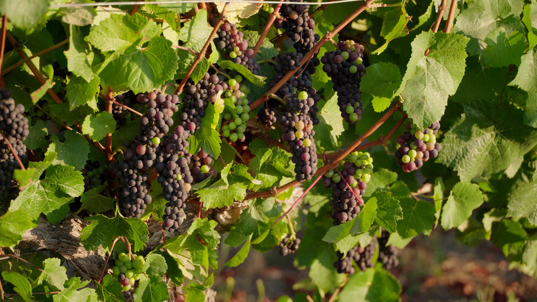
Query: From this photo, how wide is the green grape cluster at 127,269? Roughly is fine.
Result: About 5 cm across.
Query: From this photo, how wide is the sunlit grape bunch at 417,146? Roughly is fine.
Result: About 5 cm across.
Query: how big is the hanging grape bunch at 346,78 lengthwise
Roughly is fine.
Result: About 11 cm.
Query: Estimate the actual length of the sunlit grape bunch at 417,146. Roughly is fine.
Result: Around 8 cm, longest side.
